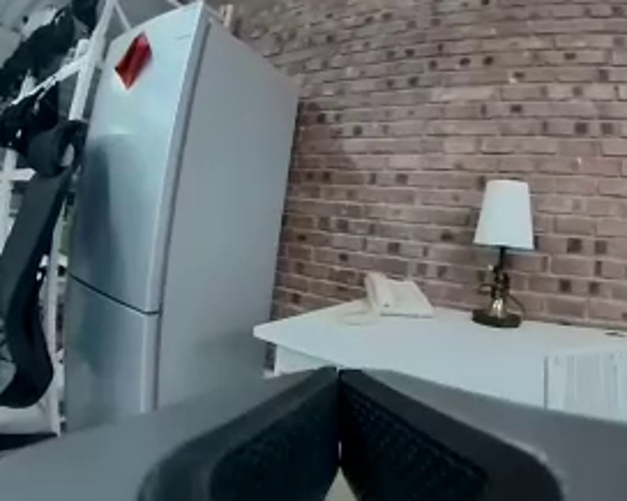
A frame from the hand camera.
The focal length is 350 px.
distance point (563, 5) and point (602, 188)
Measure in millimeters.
roughly 624 millimetres

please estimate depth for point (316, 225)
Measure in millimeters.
roughly 1268 millimetres

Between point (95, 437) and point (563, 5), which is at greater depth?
point (563, 5)

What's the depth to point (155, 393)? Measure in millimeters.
roughly 872 millimetres

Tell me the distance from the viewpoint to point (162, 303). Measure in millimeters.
roughly 864 millimetres

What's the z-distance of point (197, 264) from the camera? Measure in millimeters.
roughly 949 millimetres

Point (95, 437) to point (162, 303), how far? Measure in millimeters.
roughly 873 millimetres

